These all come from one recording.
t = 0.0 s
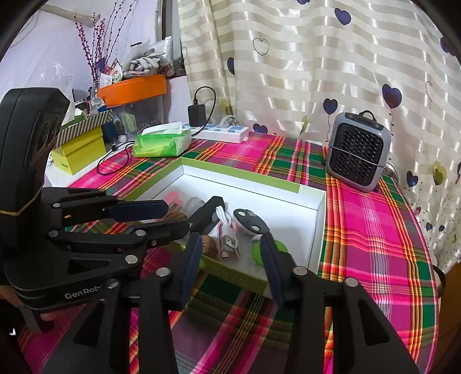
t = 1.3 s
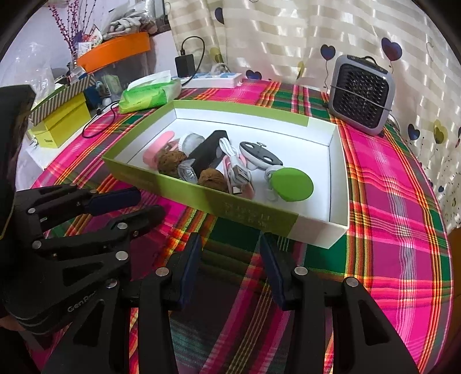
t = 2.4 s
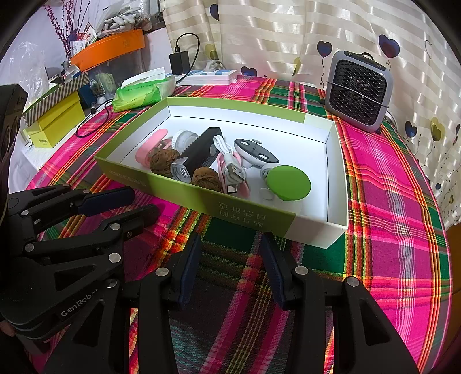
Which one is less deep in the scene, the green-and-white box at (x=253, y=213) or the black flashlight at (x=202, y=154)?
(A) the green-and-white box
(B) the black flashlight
(A) the green-and-white box
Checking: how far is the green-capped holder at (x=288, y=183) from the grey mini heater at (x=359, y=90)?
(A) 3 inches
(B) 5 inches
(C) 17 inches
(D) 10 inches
(D) 10 inches
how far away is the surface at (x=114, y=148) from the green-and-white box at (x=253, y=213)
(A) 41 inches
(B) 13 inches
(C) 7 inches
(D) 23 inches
(C) 7 inches
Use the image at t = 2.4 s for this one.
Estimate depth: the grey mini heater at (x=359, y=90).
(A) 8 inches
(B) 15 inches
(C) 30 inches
(A) 8 inches
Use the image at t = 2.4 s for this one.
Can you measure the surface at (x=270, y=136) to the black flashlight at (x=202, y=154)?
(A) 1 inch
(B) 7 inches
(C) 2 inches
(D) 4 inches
(D) 4 inches
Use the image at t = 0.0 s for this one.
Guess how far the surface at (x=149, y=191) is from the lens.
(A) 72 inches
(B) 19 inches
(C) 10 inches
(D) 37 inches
(C) 10 inches
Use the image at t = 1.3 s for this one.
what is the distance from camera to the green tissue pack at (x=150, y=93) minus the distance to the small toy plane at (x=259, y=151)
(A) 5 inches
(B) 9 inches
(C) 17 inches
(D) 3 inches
(A) 5 inches
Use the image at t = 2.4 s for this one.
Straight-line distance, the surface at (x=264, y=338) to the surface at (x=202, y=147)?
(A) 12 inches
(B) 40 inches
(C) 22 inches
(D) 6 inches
(D) 6 inches
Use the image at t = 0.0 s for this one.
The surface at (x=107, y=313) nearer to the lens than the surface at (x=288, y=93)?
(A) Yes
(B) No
(A) Yes
